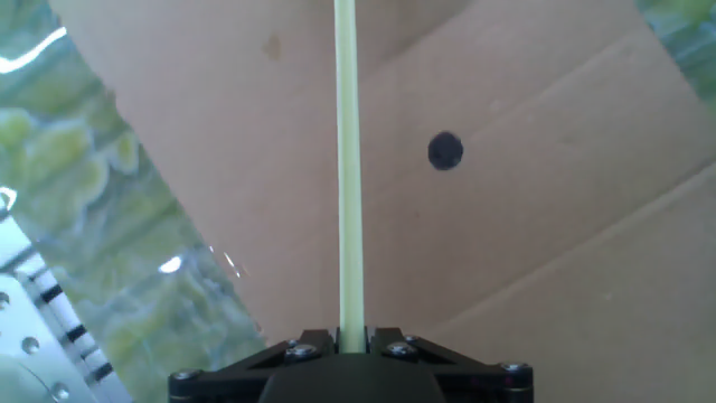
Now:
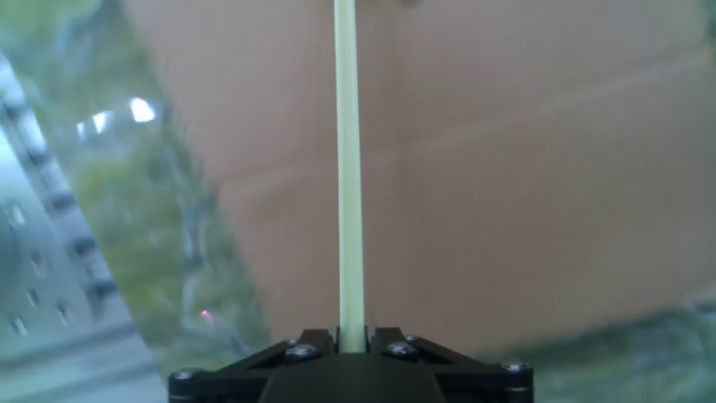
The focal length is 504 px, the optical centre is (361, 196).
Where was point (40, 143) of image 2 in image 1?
[74, 318]
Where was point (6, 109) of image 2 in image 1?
[40, 294]
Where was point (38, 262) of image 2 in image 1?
out of view
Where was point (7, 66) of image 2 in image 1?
[37, 257]
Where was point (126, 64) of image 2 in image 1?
[138, 230]
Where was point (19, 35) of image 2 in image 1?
[44, 228]
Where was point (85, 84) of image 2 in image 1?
[106, 256]
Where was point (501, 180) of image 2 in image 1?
[490, 252]
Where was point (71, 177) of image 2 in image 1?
[104, 343]
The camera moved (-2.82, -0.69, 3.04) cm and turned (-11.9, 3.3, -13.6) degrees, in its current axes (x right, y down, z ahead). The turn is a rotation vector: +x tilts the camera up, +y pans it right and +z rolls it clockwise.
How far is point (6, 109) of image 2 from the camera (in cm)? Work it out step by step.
Match in image 1: (40, 294)
Lens distortion: small
With the camera's turn undone = (40, 294) rotated by (11.9, -3.3, 13.6) degrees = (-3, 107)
Disparity in x = -3 - 6 = -9 px, too small to triangulate
Depth by eye ≈ 38.4 cm
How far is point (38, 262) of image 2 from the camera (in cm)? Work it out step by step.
Match in image 1: out of view, so can't triangulate
Depth by eye ≈ 40.5 cm
